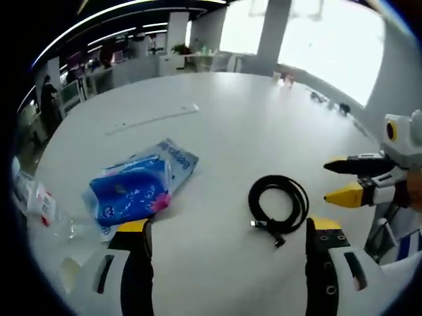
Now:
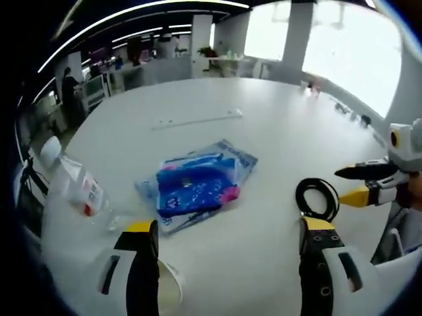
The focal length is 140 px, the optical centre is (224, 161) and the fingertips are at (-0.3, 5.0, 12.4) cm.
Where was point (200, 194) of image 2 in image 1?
[132, 202]
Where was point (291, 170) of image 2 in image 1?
[246, 168]
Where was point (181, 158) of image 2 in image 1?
[122, 163]
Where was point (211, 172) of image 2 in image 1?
[144, 177]
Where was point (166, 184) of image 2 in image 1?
[102, 193]
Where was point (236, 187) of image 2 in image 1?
[167, 193]
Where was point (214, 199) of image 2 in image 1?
[145, 208]
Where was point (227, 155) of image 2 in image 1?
[164, 156]
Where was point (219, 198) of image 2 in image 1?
[150, 206]
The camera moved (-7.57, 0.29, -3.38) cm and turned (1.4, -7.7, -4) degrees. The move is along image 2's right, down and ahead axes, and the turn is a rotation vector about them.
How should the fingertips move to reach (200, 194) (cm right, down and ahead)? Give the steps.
Same point in image 1: (132, 202)
Lens distortion: too large to triangulate
Estimated depth ≈ 21.5 cm
Right of the camera ≈ -3.9 cm
Down from the camera ≈ 5.2 cm
From the fingertips = (right, down, depth) - fingertips = (-3.9, 5.2, 21.5) - (-0.3, 5.0, 12.4) = (-3.6, 0.2, 9.1) cm
Would the fingertips close on that exact spot? no
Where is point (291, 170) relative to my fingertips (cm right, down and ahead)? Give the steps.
Same point in image 1: (246, 168)
Lens distortion: too large to triangulate
Estimated depth ≈ 29.4 cm
Right of the camera ≈ 15.1 cm
Down from the camera ≈ 2.1 cm
From the fingertips = (right, down, depth) - fingertips = (15.1, 2.1, 29.4) - (-0.3, 5.0, 12.4) = (15.4, -2.9, 17.0) cm
Would the fingertips close on that exact spot? no
